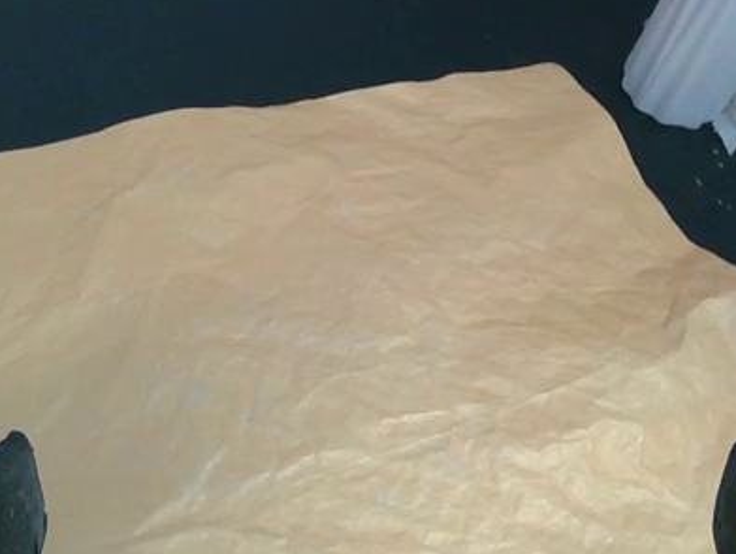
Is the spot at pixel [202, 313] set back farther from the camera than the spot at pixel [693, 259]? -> No.
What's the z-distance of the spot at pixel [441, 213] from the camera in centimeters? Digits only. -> 46.6
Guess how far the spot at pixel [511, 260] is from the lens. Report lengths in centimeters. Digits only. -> 45.5
